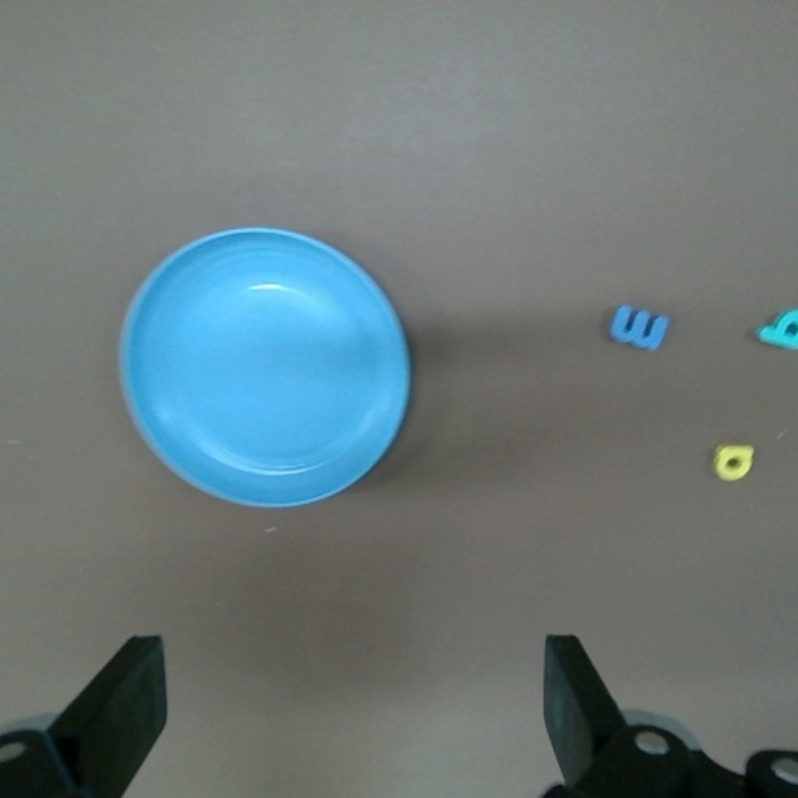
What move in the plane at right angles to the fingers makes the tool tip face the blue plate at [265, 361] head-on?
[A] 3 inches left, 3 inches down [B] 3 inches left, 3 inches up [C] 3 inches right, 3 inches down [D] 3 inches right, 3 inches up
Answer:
[B] 3 inches left, 3 inches up
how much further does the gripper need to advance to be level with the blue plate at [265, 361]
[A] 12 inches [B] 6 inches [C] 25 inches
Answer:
[A] 12 inches
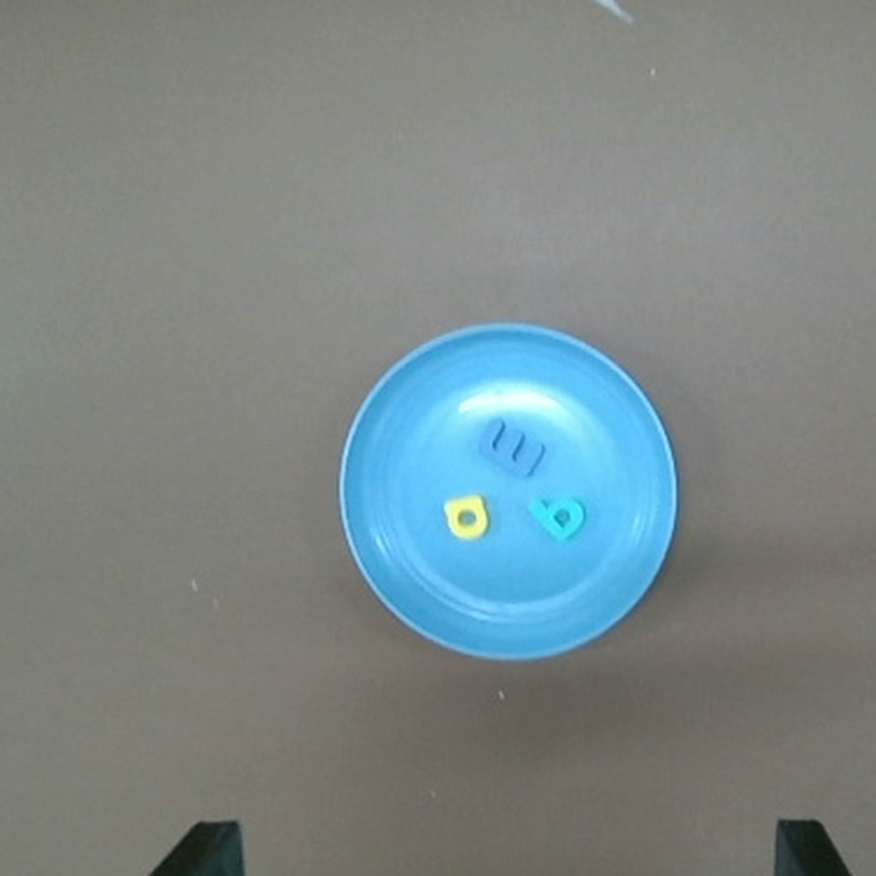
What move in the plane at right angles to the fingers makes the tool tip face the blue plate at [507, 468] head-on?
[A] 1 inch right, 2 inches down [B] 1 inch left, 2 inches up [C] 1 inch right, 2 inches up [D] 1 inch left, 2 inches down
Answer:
[B] 1 inch left, 2 inches up
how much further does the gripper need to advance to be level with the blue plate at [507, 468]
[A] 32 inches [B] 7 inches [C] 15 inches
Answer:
[C] 15 inches
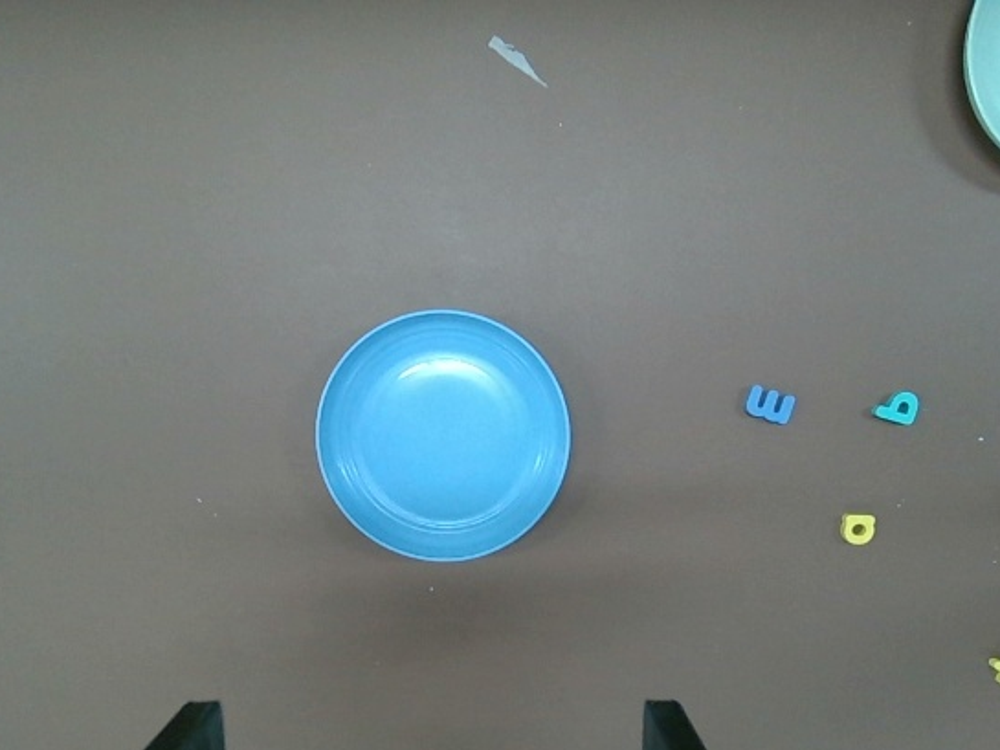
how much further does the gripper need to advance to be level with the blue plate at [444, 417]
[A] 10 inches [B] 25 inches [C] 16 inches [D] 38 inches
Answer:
[C] 16 inches
